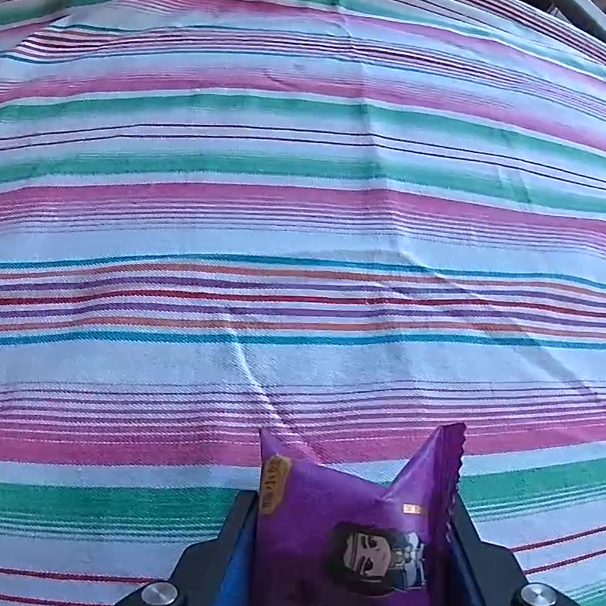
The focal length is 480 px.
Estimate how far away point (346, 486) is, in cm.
9.9
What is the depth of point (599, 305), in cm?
18.7
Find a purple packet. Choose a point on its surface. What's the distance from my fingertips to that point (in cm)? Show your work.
Where the fingertips would meet: pixel (350, 507), depth ≈ 12.9 cm
Purple packet: pixel (342, 543), depth ≈ 9.2 cm
Ahead = object depth - fingertip depth = 9.2 - 12.9 = -3.7 cm
Right of the fingertips ≈ -0.2 cm
Down from the fingertips ≈ -0.3 cm
Total distance = √(ahead² + right² + down²) = √((-3.7)² + (-0.2)² + (-0.3)²) = 3.7 cm
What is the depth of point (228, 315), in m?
0.149
